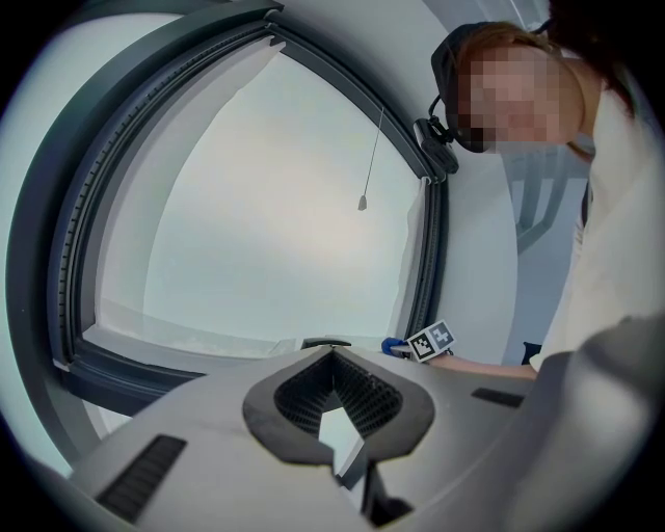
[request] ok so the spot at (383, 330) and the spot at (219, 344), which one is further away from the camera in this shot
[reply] The spot at (383, 330)
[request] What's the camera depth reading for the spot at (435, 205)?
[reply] 0.549 m
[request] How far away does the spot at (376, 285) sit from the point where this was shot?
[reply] 0.442 m
